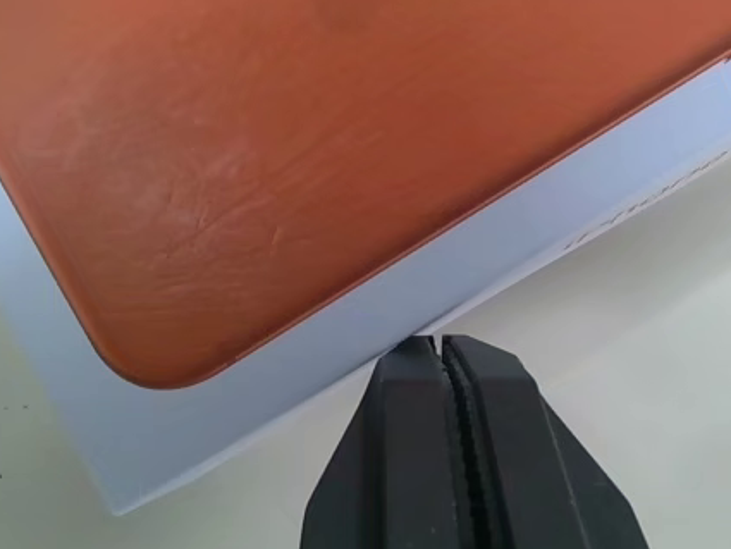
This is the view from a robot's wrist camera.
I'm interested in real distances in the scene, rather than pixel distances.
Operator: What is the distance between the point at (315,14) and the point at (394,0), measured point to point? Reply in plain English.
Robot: Around 0.012m, point to point.
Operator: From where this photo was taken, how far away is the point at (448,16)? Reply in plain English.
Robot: It's about 0.100m away.
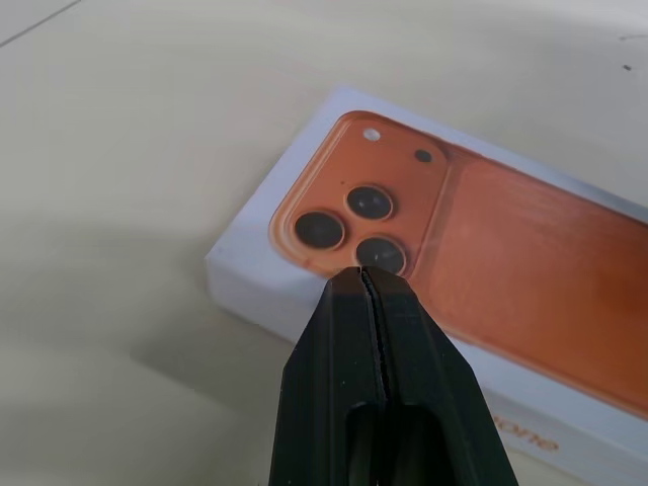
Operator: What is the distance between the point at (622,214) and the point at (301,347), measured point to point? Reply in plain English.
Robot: Around 0.135m, point to point.
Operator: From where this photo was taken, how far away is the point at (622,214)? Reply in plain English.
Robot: It's about 0.141m away.
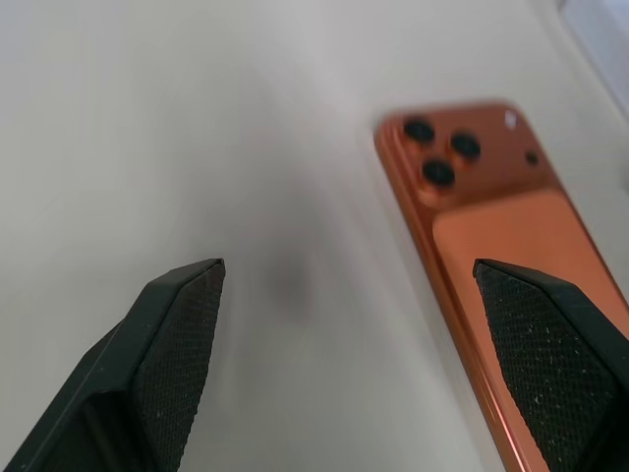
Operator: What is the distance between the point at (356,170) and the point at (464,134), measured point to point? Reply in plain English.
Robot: Around 0.050m, point to point.
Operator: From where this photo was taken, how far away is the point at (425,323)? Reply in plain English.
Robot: It's about 0.137m away.
